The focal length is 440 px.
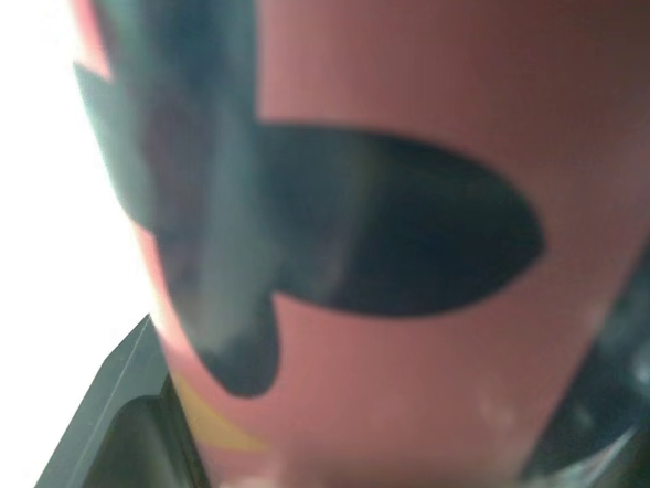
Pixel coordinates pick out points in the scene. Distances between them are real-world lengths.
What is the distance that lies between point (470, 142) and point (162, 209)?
0.047 metres

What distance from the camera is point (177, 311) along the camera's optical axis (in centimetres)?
7.9

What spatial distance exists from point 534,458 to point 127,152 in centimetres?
9.4

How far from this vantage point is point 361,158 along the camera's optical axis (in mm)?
53

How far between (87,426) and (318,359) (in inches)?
1.46

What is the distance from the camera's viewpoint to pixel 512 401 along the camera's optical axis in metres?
0.075

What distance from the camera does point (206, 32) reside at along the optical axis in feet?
0.166

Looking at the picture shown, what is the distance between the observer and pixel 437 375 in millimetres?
71

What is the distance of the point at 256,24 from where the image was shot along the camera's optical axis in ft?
0.158

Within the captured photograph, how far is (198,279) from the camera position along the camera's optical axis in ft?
0.239

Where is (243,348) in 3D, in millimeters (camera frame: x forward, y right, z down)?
(77, -14, 18)

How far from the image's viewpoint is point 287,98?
51 mm

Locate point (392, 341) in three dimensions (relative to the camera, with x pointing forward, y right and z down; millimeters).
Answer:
(68, 10, 15)

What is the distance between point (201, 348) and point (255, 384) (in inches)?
0.48

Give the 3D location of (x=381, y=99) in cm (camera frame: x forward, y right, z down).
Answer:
(4.9, 0.6, -1.6)

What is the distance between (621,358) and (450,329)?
3.3cm

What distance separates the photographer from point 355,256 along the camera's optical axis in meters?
0.060

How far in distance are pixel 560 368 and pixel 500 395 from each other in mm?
11

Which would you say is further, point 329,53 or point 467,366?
point 467,366

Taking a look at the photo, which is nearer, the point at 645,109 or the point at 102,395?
the point at 645,109
